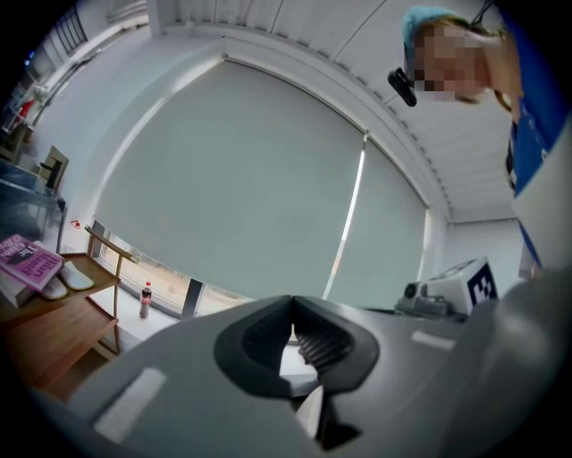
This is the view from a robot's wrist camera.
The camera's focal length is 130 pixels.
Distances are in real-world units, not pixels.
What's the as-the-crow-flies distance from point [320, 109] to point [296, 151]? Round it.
25 in
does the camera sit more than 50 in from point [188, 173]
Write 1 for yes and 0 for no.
0
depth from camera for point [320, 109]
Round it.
40 in
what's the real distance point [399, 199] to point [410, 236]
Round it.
21 in
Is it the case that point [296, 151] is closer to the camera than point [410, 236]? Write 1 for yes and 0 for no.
1
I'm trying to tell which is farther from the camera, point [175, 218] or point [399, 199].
Point [399, 199]
